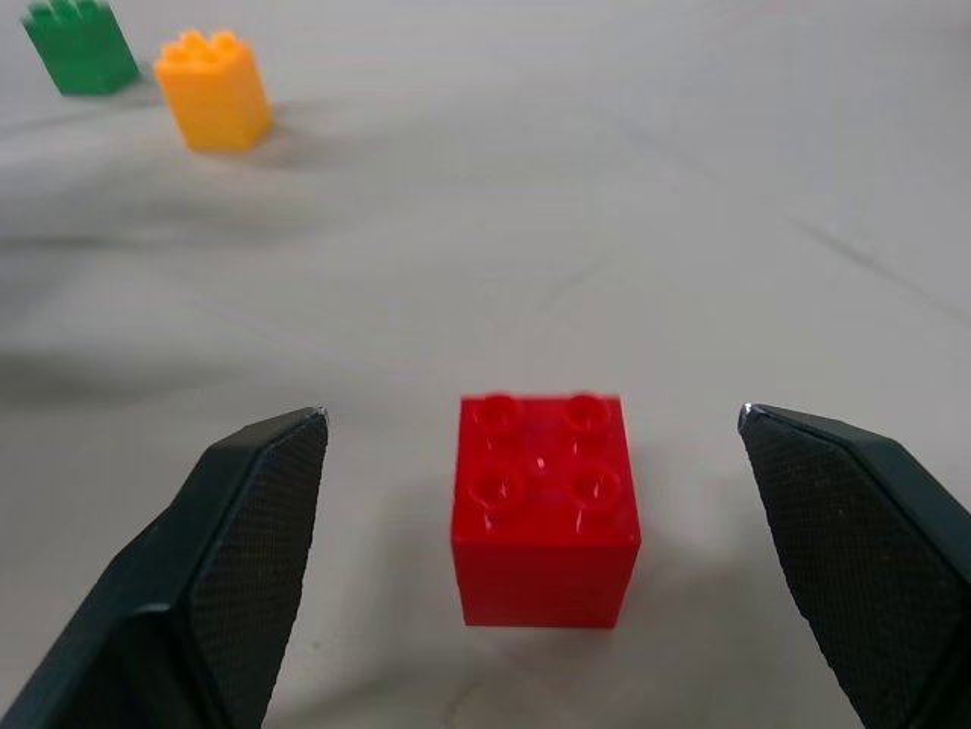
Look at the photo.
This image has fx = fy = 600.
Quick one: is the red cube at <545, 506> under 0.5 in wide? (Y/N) N
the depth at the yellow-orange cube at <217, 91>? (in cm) about 24.5 cm
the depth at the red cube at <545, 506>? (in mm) about 99 mm
